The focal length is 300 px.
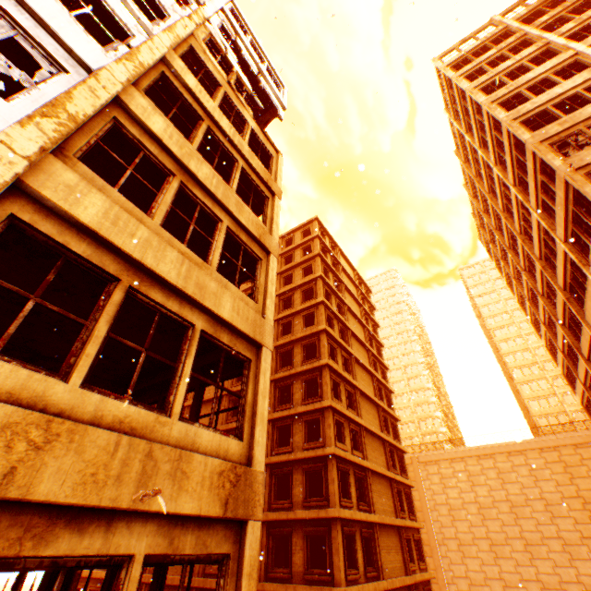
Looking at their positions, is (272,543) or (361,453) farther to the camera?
(361,453)

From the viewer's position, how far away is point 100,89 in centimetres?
501

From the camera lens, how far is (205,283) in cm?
555

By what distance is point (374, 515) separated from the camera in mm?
19078

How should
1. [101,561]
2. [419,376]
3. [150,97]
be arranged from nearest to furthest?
1. [101,561]
2. [150,97]
3. [419,376]

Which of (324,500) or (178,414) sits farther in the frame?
(324,500)

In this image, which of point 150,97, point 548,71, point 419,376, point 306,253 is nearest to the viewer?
point 150,97

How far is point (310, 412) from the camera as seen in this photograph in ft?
67.7

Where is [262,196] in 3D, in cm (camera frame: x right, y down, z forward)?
(-109, -329, 978)

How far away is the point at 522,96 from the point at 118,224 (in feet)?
85.0

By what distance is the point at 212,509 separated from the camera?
4.02 meters

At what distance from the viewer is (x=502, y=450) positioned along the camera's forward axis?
144 feet

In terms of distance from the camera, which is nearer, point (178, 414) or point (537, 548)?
point (178, 414)

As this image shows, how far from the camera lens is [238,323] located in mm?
5941

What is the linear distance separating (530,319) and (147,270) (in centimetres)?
3993

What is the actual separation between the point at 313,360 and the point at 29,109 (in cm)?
2086

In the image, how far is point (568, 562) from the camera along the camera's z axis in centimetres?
3525

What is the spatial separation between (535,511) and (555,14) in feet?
174

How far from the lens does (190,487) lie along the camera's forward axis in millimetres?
3871

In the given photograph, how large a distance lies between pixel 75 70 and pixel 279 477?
26.9m

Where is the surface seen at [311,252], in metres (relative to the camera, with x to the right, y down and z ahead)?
(1.82, -4.83, 33.22)

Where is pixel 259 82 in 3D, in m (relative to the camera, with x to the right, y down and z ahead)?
(-1.77, -10.62, 14.75)

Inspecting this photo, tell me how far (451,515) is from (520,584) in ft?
30.0
